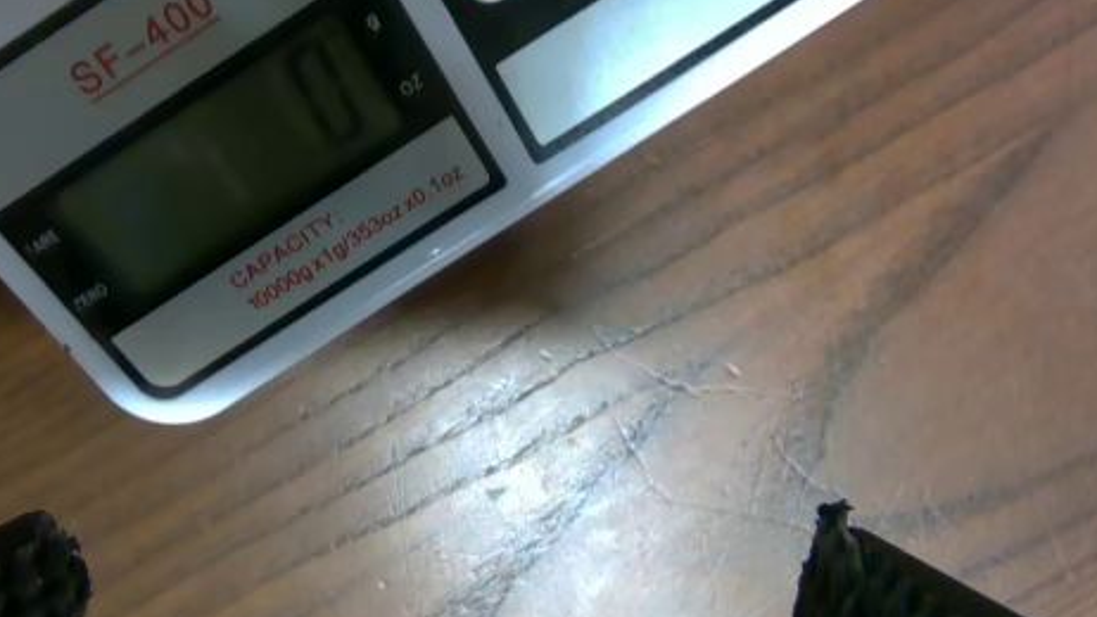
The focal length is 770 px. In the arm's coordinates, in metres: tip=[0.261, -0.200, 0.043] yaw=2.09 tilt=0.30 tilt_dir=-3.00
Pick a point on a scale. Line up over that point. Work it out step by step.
Scale: pixel (231, 84)
Going straight down, the gripper lands at: (411, 421)
Offset right in the image ≈ -0.028 m
Offset up in the image ≈ 0.060 m
Image right, in the arm's axes = (cos(yaw), sin(yaw)) = (cos(2.09), sin(2.09)) = (-0.496, 0.868)
Image up, in the arm's axes = (-sin(yaw), cos(yaw)) = (-0.868, -0.496)
Move = offset right × image right + offset up × image up = -0.028 × (-0.496, 0.868) + 0.060 × (-0.868, -0.496) = (-0.038, -0.054) m
Target = tip + move = (0.261, -0.200) + (-0.038, -0.054) = (0.223, -0.254) m
Length of the move = √((-0.038)² + (-0.054)²) = 0.066 m
Lined up to begin with (within 0.02 m)? 0.066 ≥ 0.02, so no
